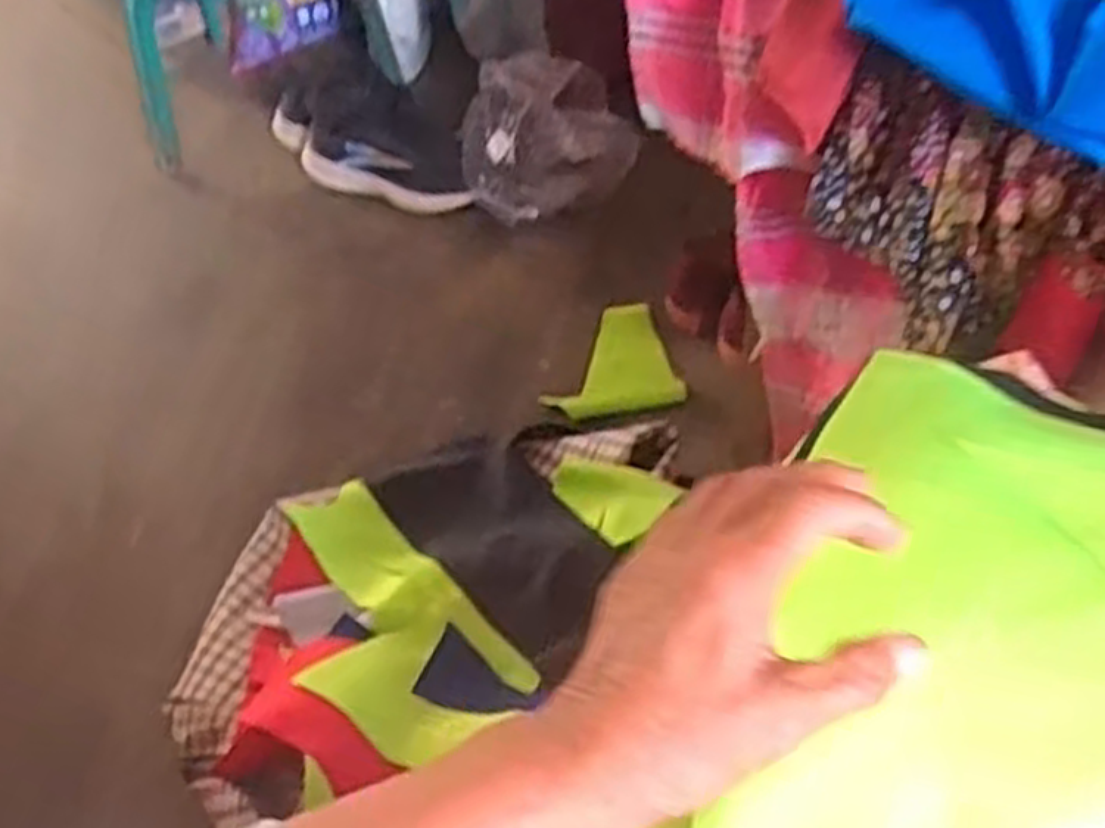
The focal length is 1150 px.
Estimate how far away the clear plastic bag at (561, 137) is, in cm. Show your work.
Edges: (459, 136), (641, 136)
True size ≈ 21.5 cm
Apparent size = 641 − 459 = 182 px
Depth = focal length × true size / apparent size = 1150 × 21.5 / 182 = 135.9 cm
